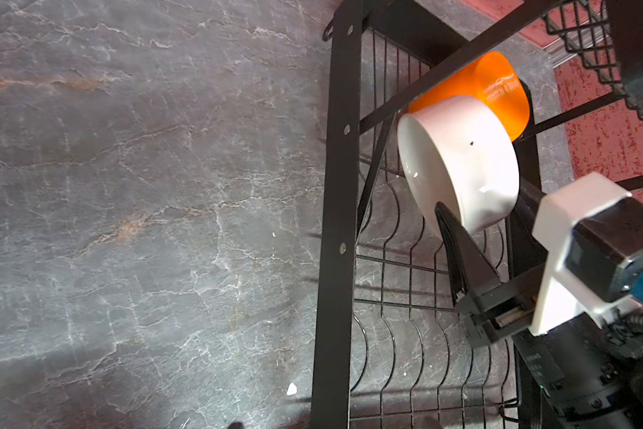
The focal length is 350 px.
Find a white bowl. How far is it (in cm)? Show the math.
Location: (455, 145)
Edges: (437, 103), (483, 228)
Size in the image = sqrt((483 - 437)**2 + (228 - 103)**2) = 133 px
Physical size ~ 9.2 cm
Depth = focal length * physical size / size in the image = 350 * 9.2 / 133 = 24.2 cm
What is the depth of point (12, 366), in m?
0.200
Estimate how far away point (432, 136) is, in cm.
24.4
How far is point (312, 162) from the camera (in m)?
0.337
